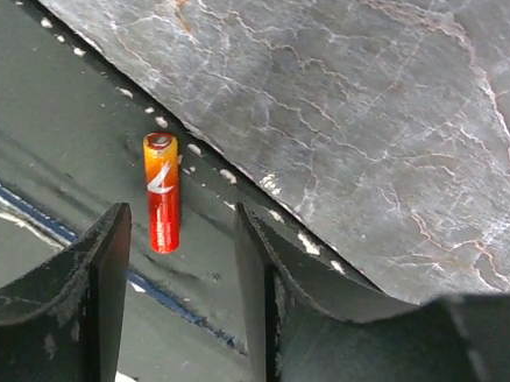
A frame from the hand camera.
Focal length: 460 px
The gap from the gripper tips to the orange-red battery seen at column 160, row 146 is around 2.5 cm.
